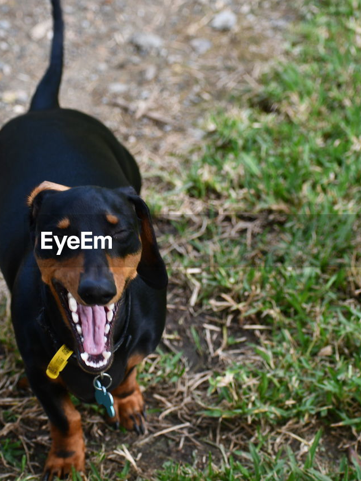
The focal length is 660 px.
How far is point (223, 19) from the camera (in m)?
5.008
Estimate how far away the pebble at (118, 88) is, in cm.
460.9
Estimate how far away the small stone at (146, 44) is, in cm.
488.3
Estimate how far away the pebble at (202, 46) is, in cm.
489.1
